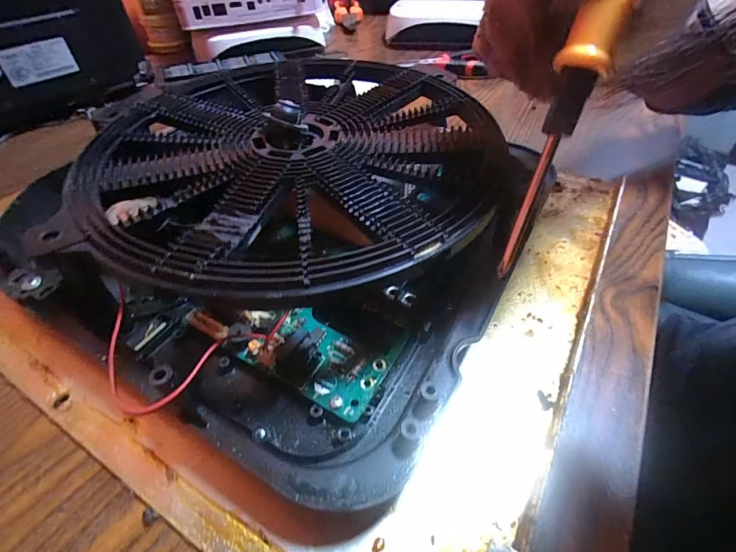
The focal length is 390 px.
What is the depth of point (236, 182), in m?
0.212
